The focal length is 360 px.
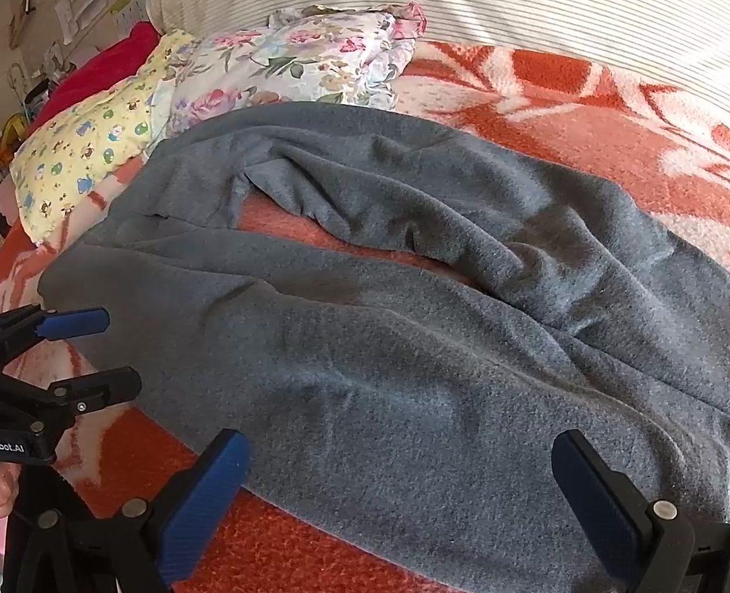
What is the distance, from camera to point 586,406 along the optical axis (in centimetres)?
12.1

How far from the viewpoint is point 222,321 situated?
24.6cm

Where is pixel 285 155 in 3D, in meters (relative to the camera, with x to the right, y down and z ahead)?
(-0.090, -0.157, 0.374)

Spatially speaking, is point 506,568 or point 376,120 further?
point 376,120

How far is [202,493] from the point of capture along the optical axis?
7.5 cm

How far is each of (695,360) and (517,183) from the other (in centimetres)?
18.4

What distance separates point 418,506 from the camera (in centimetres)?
13.8

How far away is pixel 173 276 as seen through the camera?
0.945ft

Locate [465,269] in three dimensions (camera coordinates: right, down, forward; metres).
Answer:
(0.061, -0.017, 0.216)

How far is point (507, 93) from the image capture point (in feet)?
1.46

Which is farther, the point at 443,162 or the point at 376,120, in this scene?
the point at 376,120

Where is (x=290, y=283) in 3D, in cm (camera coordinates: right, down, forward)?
(-5.6, -1.0, 26.7)

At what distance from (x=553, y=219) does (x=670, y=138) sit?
0.30m

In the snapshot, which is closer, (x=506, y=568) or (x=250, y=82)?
(x=506, y=568)

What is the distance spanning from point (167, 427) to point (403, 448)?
16.7 cm

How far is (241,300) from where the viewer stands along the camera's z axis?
0.800 feet

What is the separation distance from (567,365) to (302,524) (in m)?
0.15

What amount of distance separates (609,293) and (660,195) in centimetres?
17.6

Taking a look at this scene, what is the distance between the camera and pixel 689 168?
257 millimetres

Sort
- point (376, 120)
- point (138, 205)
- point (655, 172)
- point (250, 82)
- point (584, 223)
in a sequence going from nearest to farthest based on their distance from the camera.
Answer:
1. point (584, 223)
2. point (655, 172)
3. point (376, 120)
4. point (138, 205)
5. point (250, 82)

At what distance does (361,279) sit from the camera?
0.24m

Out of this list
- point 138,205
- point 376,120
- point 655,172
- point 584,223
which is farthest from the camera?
point 138,205

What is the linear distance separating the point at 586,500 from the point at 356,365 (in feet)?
0.39
